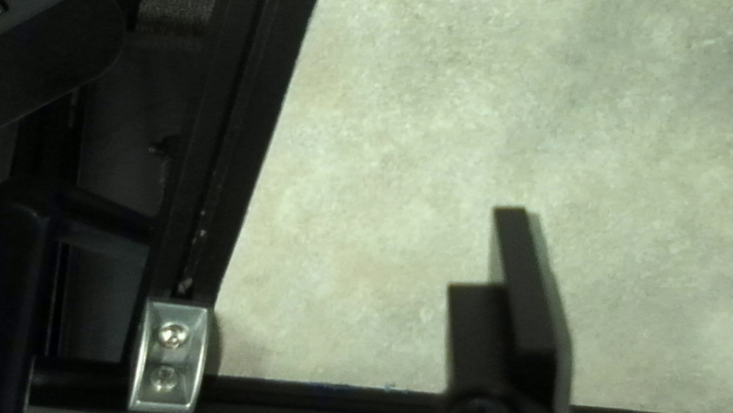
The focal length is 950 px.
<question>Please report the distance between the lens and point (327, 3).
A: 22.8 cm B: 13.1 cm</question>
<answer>A</answer>
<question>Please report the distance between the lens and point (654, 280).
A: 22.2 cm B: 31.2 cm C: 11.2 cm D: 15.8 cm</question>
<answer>B</answer>
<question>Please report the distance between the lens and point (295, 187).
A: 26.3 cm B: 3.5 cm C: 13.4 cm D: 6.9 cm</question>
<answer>A</answer>
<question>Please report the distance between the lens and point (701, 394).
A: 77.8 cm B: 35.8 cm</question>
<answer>B</answer>
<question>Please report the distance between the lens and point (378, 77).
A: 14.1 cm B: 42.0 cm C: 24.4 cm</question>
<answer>C</answer>
